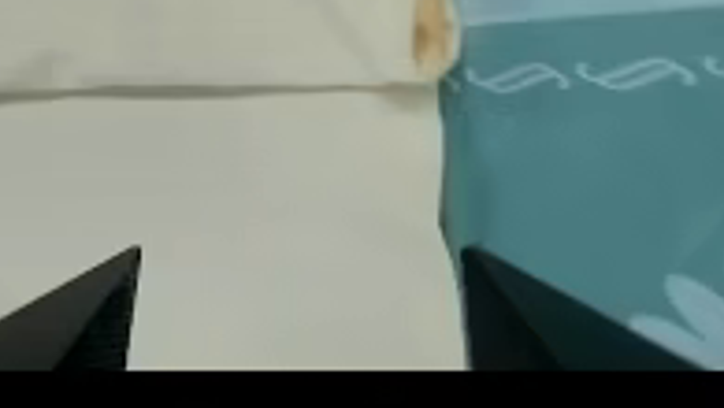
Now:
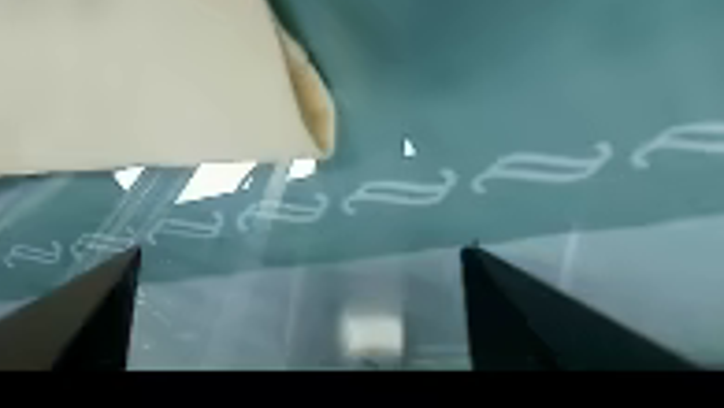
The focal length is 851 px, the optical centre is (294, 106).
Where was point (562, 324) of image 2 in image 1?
on the gripper
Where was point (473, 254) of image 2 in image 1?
on the gripper
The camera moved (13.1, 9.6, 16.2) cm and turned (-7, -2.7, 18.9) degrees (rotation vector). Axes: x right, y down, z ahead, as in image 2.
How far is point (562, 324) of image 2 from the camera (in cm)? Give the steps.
Same point in image 1: it moves with the camera, so can't triangulate
Depth ≈ 15.0 cm
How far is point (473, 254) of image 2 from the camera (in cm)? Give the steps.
Same point in image 1: it moves with the camera, so can't triangulate
Depth ≈ 19.1 cm
